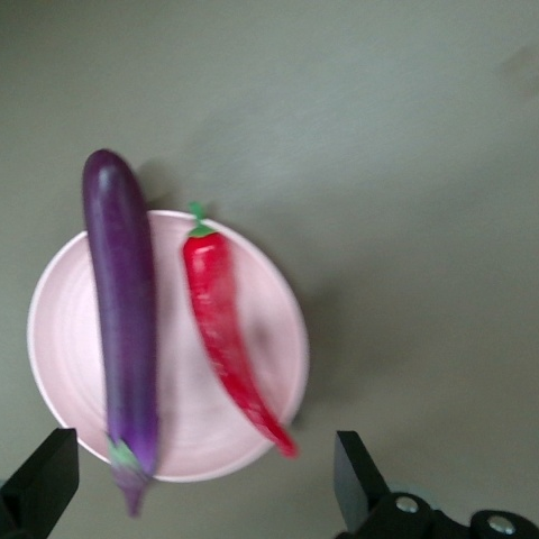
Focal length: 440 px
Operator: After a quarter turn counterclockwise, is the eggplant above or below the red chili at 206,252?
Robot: Below
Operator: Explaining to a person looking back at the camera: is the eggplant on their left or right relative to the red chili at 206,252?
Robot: Right
